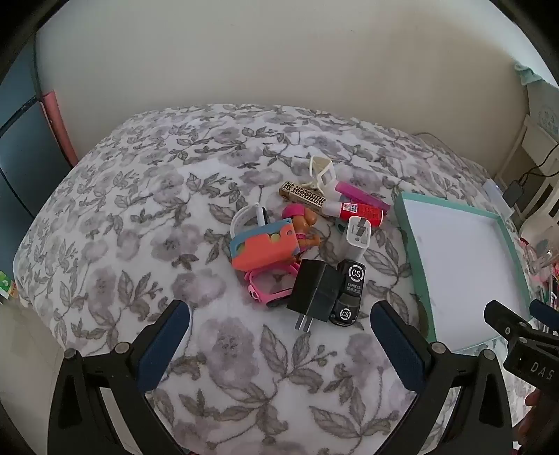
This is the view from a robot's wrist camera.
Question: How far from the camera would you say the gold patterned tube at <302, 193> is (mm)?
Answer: 293 millimeters.

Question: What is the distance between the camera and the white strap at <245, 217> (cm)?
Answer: 27.0 centimeters.

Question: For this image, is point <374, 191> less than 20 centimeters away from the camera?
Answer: No.

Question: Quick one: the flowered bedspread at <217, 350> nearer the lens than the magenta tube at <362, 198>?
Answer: Yes.

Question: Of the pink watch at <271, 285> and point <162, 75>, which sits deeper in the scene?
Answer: Point <162, 75>.

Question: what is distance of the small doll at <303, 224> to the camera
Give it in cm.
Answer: 24.1 centimeters.

